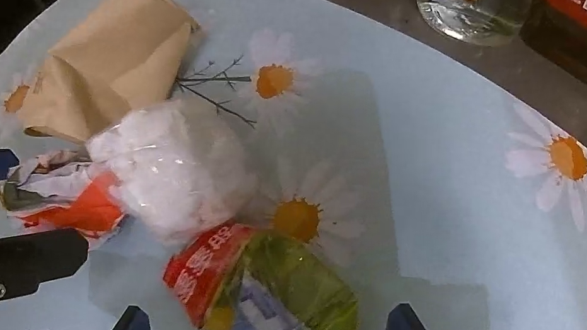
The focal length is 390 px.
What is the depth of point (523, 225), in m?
0.134
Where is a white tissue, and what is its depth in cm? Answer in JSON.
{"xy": [180, 167], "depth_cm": 12.0}
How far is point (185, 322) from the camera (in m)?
0.148
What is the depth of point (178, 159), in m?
0.119
